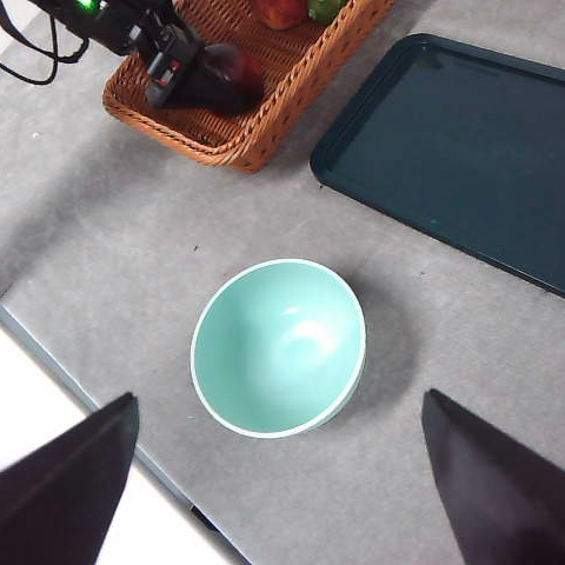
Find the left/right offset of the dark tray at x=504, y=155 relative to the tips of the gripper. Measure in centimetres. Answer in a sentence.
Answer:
My estimate is 16.5 cm to the right.
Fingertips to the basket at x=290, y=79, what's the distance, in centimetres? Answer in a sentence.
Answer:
The fingertips are 34.8 cm from the basket.
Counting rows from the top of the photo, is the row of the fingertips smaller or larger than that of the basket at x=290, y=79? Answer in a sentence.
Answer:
The row number is larger for the fingertips.
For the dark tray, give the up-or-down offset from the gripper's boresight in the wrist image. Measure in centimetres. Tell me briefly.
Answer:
Target offset 1.6 cm up.
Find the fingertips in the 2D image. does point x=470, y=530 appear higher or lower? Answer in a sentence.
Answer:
In the 2D image, point x=470, y=530 appears lower than the fingertips.
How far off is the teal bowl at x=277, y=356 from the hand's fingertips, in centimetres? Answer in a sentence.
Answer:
I estimate 26.7 cm.
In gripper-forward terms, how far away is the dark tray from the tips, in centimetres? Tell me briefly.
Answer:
About 29.5 cm.
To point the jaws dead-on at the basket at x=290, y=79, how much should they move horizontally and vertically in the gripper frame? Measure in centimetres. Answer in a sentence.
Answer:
Aligning the claw with the basket at x=290, y=79 in the gripper's frame takes 0.8 cm to the right and 6.9 cm up.
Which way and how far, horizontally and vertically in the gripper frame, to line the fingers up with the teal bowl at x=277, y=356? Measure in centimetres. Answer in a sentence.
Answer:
You'd move 0.3 cm to the left and 12.0 cm down.
